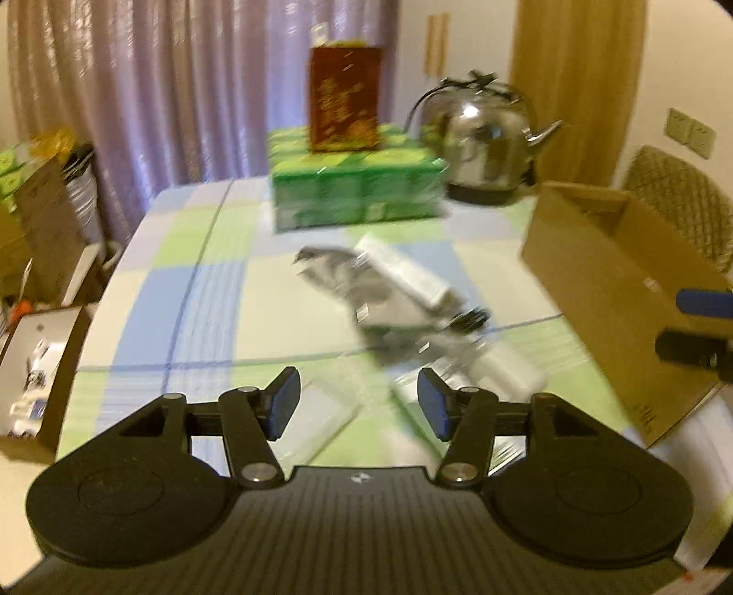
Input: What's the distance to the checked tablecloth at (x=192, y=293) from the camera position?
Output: 15.2 inches
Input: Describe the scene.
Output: A black gripper faces a covered table with several pale items lying on it. At the back are green packs with a red carton on top, next to a shiny metal kettle. Cardboard boxes sit at the sides, and a curtain hangs behind.
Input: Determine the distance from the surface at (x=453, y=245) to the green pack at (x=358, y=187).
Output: 6.4 inches
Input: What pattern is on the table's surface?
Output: It has a checked pattern in pale green, blue and cream.
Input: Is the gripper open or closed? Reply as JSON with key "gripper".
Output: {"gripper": "open"}
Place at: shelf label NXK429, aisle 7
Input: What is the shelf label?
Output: The shelf label is NXK429.
